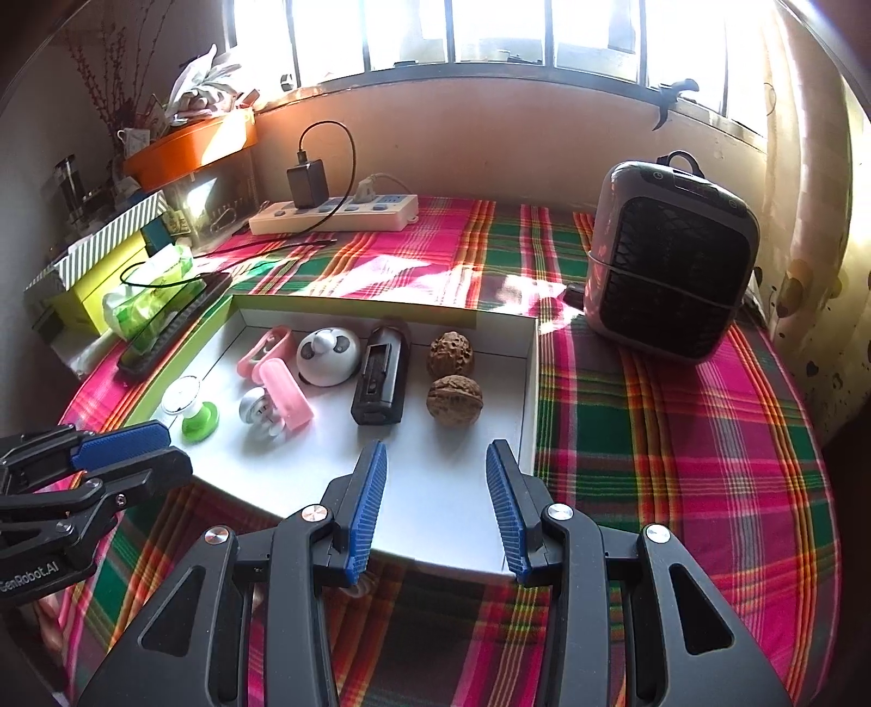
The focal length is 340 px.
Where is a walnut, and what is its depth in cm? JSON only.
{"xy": [455, 398], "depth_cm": 17.2}
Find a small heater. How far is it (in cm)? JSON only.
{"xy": [675, 244], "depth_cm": 15.2}
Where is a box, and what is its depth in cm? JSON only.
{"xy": [436, 521], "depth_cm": 14.8}
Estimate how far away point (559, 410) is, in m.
0.19
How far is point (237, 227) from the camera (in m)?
0.49
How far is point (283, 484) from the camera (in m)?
0.16
